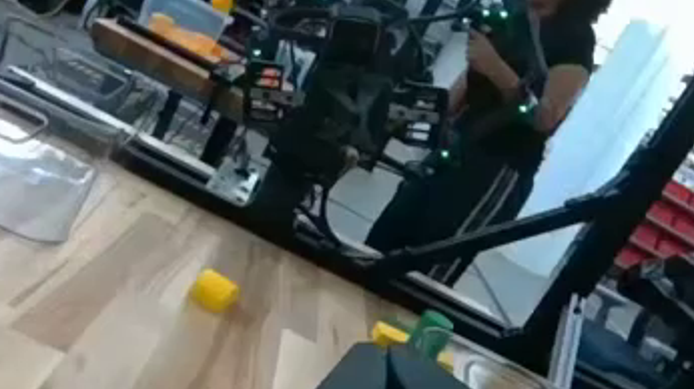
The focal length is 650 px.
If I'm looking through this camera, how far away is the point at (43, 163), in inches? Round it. Approx. 18 inches.
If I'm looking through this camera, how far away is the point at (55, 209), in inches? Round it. Approx. 19 inches.
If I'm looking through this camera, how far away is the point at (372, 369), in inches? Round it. Approx. 4 inches.
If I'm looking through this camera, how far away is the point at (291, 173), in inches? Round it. Approx. 30 inches.
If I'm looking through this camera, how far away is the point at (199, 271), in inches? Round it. Approx. 23 inches.
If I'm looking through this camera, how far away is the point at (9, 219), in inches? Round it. Approx. 19 inches.
